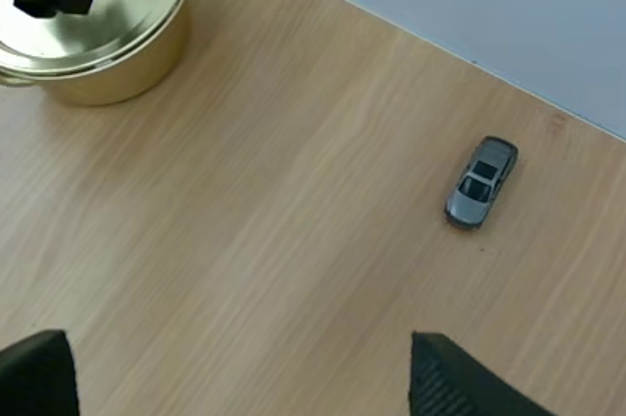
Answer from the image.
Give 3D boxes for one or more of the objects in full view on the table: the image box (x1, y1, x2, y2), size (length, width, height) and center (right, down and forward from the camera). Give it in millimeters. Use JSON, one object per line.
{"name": "gray toy car", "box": [444, 136, 518, 230], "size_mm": [64, 26, 21], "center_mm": [109, -15, 397]}

